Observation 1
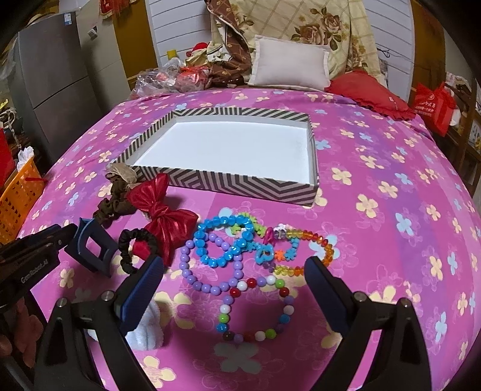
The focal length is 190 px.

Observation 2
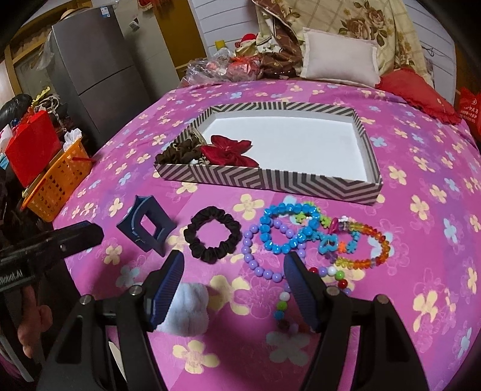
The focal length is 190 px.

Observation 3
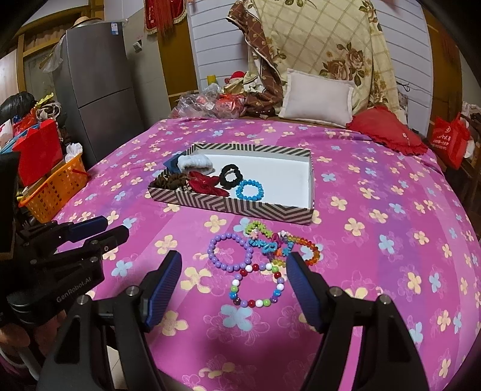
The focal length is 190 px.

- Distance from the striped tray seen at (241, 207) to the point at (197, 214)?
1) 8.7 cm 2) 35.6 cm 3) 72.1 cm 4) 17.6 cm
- 1
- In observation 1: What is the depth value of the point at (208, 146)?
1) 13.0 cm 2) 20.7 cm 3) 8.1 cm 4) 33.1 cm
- 4
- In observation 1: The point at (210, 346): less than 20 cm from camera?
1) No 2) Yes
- 2
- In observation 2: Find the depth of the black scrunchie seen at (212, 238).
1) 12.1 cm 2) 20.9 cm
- 2
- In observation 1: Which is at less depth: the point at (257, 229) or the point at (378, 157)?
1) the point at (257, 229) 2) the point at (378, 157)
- 1
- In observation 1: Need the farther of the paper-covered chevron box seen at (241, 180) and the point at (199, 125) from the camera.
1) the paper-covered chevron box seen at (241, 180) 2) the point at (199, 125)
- 2
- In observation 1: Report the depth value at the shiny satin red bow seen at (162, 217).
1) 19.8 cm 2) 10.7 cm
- 1
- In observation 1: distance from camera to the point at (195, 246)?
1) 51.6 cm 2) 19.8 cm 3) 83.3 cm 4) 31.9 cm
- 2
